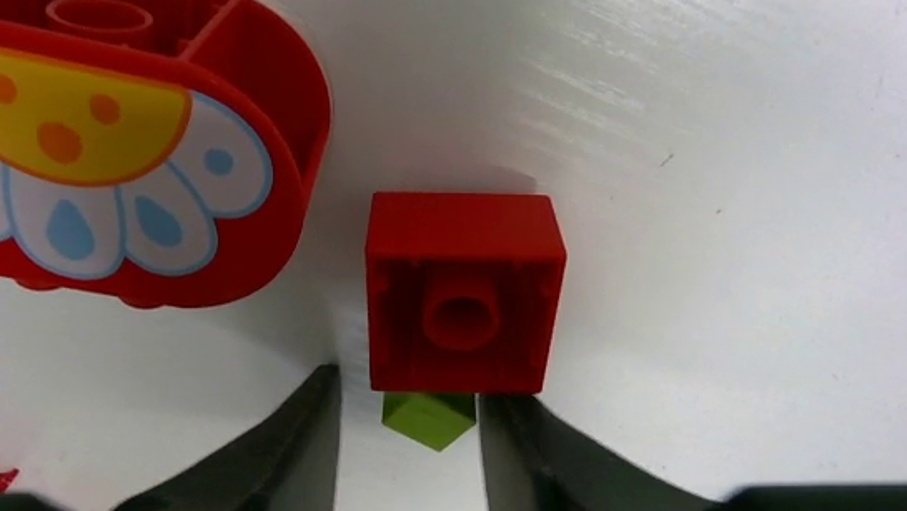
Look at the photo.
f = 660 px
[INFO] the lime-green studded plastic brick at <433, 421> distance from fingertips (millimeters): 13
